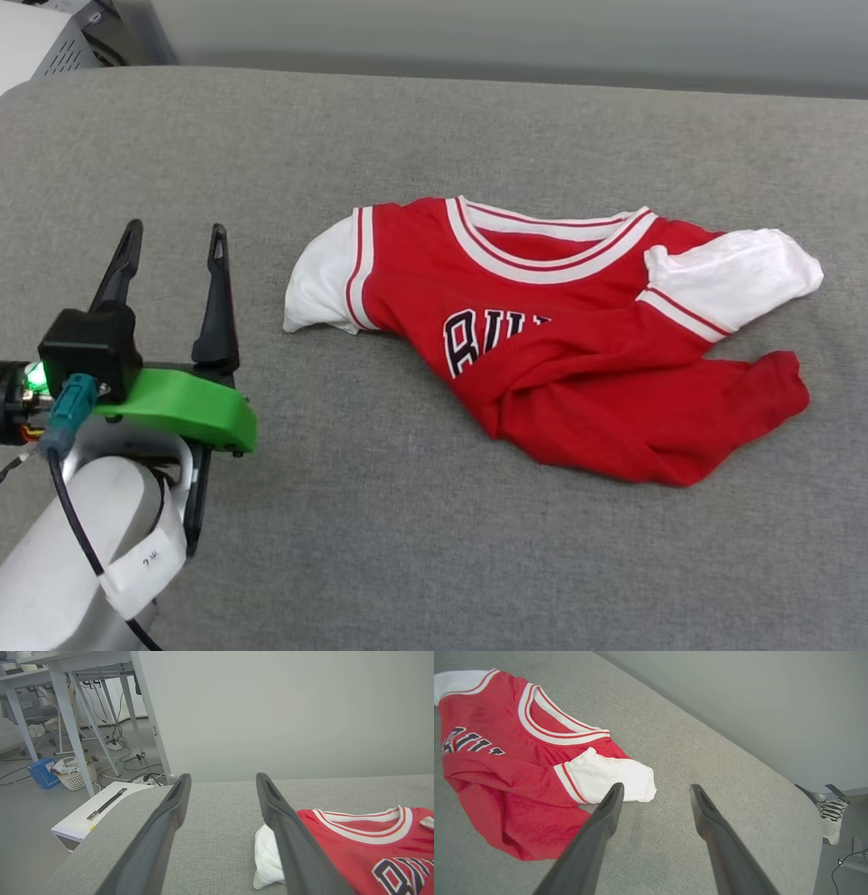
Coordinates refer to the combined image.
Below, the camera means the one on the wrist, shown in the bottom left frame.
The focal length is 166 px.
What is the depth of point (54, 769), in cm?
105.3
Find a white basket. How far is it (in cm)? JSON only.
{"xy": [76, 776], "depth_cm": 108.8}
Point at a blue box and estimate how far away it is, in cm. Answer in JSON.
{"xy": [42, 773], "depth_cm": 112.5}
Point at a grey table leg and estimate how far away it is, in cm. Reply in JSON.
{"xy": [68, 719], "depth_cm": 77.5}
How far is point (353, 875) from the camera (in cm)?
17.1
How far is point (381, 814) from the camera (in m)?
0.267
